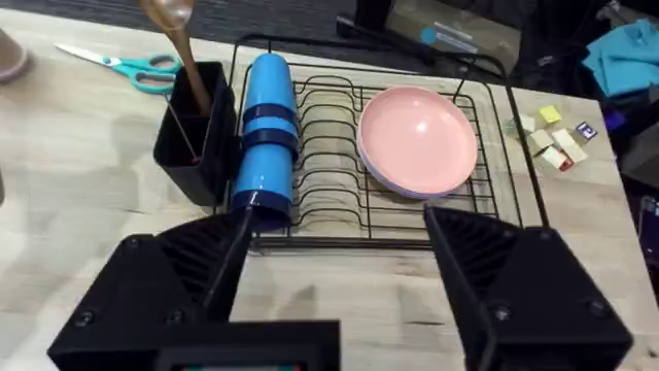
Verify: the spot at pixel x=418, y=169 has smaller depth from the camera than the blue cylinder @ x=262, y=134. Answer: no
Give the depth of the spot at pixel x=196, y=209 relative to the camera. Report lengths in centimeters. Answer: Its depth is about 51.1 centimeters.
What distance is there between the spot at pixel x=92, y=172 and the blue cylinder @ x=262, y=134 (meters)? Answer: It comes to 0.250 meters.
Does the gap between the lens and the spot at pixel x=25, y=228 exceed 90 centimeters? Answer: no
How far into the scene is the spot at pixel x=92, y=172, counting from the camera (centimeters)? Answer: 51.4 centimeters, roughly.
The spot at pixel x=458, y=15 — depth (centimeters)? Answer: Estimated at 194.2 centimeters.
